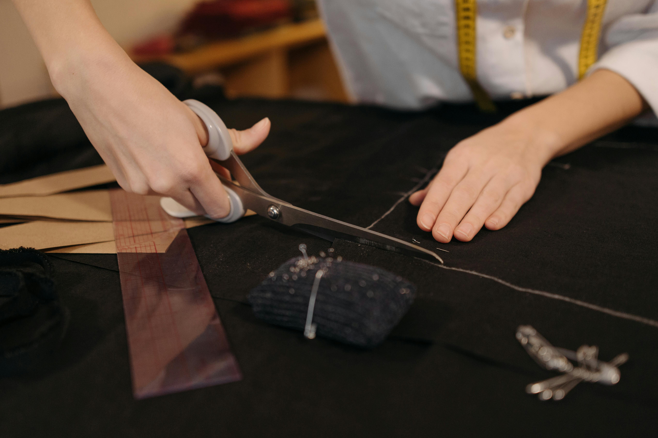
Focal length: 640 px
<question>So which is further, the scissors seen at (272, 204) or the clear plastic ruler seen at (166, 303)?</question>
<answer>scissors</answer>
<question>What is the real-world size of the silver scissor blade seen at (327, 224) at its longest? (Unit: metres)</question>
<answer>0.173</answer>
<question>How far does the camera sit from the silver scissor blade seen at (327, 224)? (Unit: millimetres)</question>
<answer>469</answer>
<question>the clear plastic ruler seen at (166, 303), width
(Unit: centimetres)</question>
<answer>5.7</answer>
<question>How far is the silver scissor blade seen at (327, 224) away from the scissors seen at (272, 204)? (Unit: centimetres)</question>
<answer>5.5</answer>
